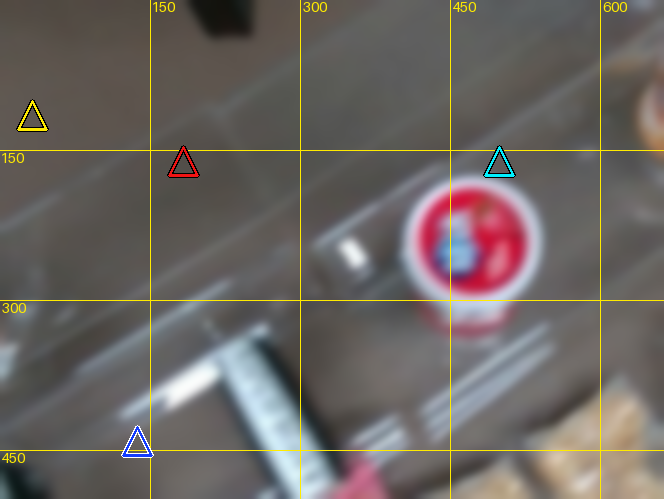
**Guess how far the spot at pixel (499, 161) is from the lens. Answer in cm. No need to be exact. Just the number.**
55

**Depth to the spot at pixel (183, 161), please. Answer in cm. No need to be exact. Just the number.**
58

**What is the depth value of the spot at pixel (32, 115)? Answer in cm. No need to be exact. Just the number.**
60

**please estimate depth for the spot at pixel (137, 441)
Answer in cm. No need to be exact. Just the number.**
54

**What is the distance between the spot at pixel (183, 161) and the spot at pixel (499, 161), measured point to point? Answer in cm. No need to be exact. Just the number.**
19

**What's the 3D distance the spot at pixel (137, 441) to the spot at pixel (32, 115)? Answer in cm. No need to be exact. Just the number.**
21

